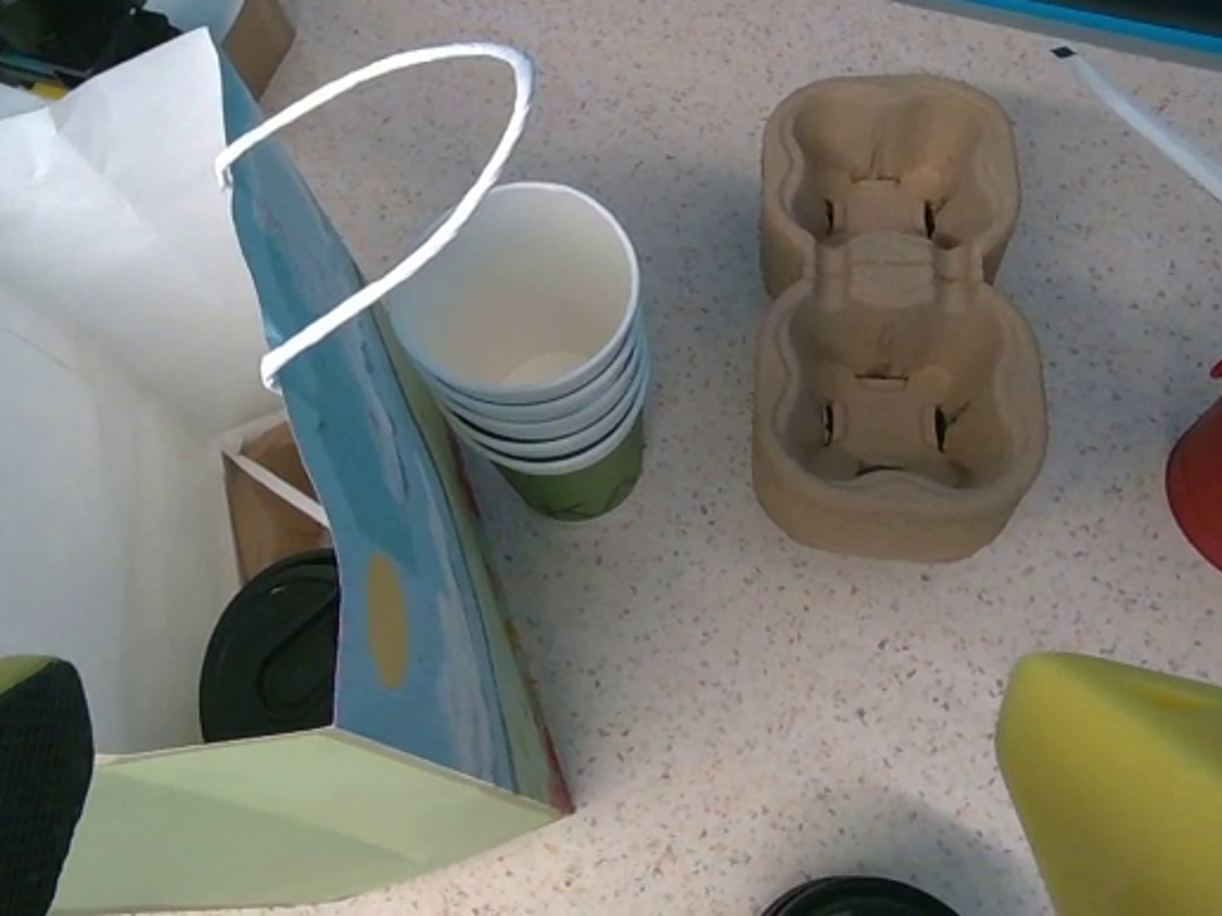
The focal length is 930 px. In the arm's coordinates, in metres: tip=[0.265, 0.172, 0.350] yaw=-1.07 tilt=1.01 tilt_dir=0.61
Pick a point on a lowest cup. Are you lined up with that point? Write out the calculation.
Lowest cup: at (596, 471)
Where the gripper would land, going straight down: (686, 861)
Gap right in the image: about -0.020 m
Gap up in the image: about 0.139 m
Image right, in the arm's axes = (cos(yaw), sin(yaw)) = (cos(-1.07), sin(-1.07)) = (0.480, -0.877)
Image up, in the arm's axes = (-sin(yaw), cos(yaw)) = (0.877, 0.480)
Move = gap right * image right + gap up * image up = -0.020 * (0.480, -0.877) + 0.139 * (0.877, 0.480) = (0.112, 0.084) m
Goal = tip + move = (0.265, 0.172) + (0.112, 0.084) = (0.377, 0.256) m
Length of the move = sqrt(0.112^2 + 0.084^2) = 0.140 m
Lined up (within 0.02 m)? 0.140 >= 0.02, so no
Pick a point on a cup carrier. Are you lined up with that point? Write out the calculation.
Cup carrier: at (900, 347)
Where the gripper would land, going straight down: (686, 861)
Gap right in the image: about 0.110 m
Gap up in the image: about 0.186 m
Image right, in the arm's axes = (cos(yaw), sin(yaw)) = (cos(-1.07), sin(-1.07)) = (0.480, -0.877)
Image up, in the arm's axes = (-sin(yaw), cos(yaw)) = (0.877, 0.480)
Move = gap right * image right + gap up * image up = 0.110 * (0.480, -0.877) + 0.186 * (0.877, 0.480) = (0.216, -0.007) m
Goal = tip + move = (0.265, 0.172) + (0.216, -0.007) = (0.481, 0.165) m
Length of the move = sqrt(0.216^2 + (-0.007)^2) = 0.216 m
Lined up (within 0.02 m)? 0.216 >= 0.02, so no
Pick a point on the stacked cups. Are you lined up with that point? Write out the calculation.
Stacked cups: at (525, 288)
Where the gripper would land, going straight down: (686, 861)
Gap right in the image: about -0.042 m
Gap up in the image: about 0.205 m
Image right, in the arm's axes = (cos(yaw), sin(yaw)) = (cos(-1.07), sin(-1.07)) = (0.480, -0.877)
Image up, in the arm's axes = (-sin(yaw), cos(yaw)) = (0.877, 0.480)
Move = gap right * image right + gap up * image up = -0.042 * (0.480, -0.877) + 0.205 * (0.877, 0.480) = (0.160, 0.135) m
Goal = tip + move = (0.265, 0.172) + (0.160, 0.135) = (0.425, 0.307) m
Length of the move = sqrt(0.160^2 + 0.135^2) = 0.209 m
Lined up (within 0.02 m)? 0.209 >= 0.02, so no
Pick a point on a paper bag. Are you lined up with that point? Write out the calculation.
Paper bag: at (22, 395)
Where the gripper would land, going straight down: (686, 861)
Gap right in the image: about -0.206 m
Gap up in the image: about 0.136 m
Image right, in the arm's axes = (cos(yaw), sin(yaw)) = (cos(-1.07), sin(-1.07)) = (0.480, -0.877)
Image up, in the arm's axes = (-sin(yaw), cos(yaw)) = (0.877, 0.480)
Move = gap right * image right + gap up * image up = -0.206 * (0.480, -0.877) + 0.136 * (0.877, 0.480) = (0.020, 0.246) m
Goal = tip + move = (0.265, 0.172) + (0.020, 0.246) = (0.285, 0.418) m
Length of the move = sqrt(0.020^2 + 0.246^2) = 0.247 m
Lined up (within 0.02 m)? 0.247 >= 0.02, so no
